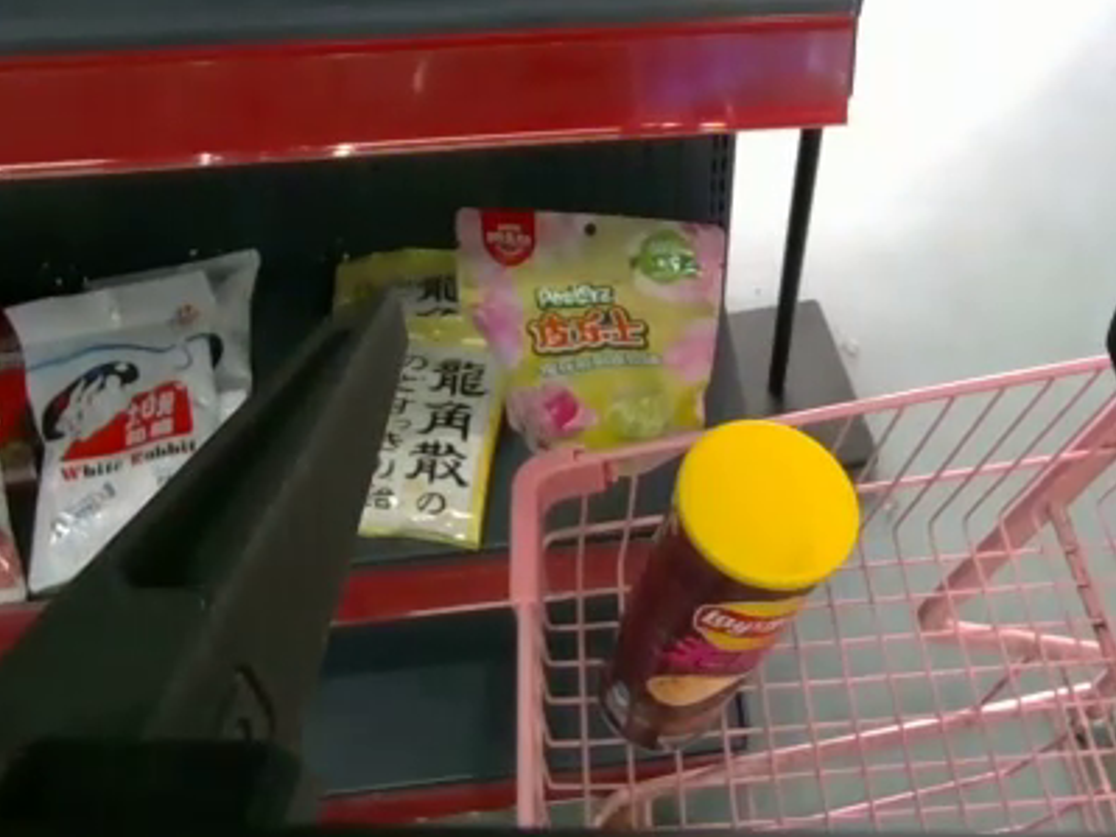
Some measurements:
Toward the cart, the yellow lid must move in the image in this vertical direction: down.
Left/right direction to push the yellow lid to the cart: right.
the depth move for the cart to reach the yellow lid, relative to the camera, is closer
